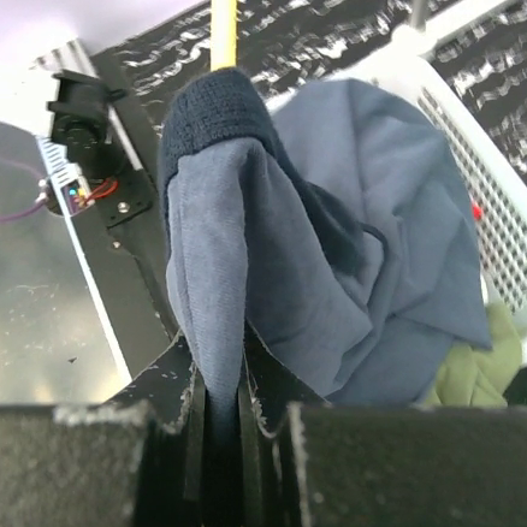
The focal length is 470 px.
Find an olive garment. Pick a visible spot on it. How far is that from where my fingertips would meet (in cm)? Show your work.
Where the fingertips would meet: at (222, 321), depth ≈ 14.9 cm
Olive garment: at (472, 377), depth ≈ 35.3 cm
Ahead = object depth − fingertip depth = 35.3 − 14.9 = 20.4 cm
Right of the fingertips ≈ 18.6 cm
Down from the fingertips ≈ 6.9 cm
Straight-line distance = √(ahead² + right² + down²) = √(20.4² + 18.6² + 6.9²) = 28.5 cm
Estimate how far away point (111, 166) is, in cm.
64.3
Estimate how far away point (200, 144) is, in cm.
9.0
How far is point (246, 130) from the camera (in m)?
0.092
